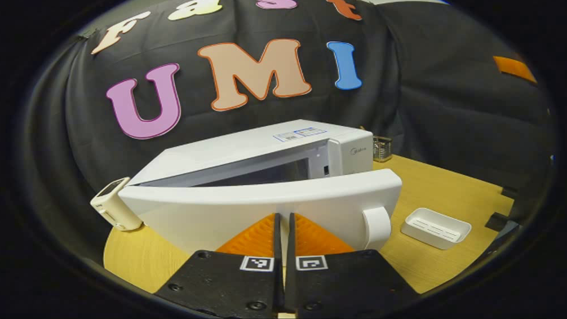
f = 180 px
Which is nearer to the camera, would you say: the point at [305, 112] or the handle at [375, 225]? handle at [375, 225]
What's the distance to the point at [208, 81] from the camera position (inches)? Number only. 18.5
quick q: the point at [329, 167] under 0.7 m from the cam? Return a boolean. true
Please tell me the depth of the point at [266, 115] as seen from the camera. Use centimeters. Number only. 58.3
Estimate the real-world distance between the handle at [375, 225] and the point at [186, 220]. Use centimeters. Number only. 17.7
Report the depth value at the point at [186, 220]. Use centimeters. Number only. 15.1
